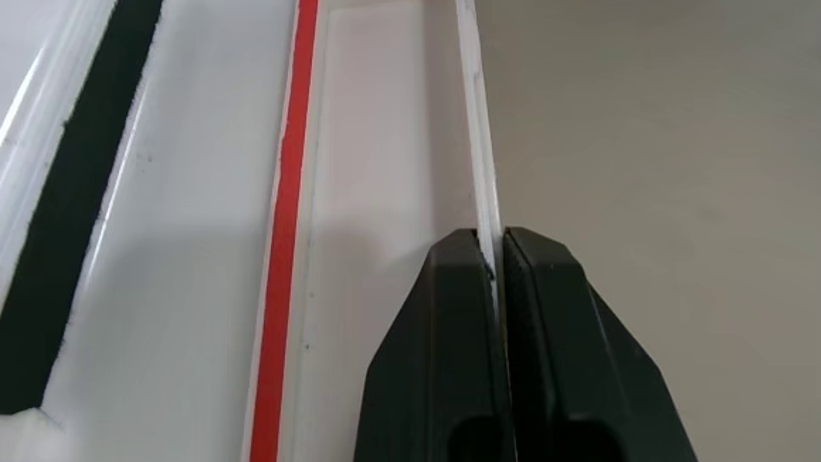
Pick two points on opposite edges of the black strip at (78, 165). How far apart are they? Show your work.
Real size ≈ 1.2 cm
Edge pixels: (54, 158), (109, 174)
Apparent size = sqrt((109 - 54)^2 + (174 - 158)^2) = 57 px
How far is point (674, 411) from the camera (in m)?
0.063
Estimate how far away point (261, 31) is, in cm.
14.9
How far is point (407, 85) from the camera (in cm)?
13.5
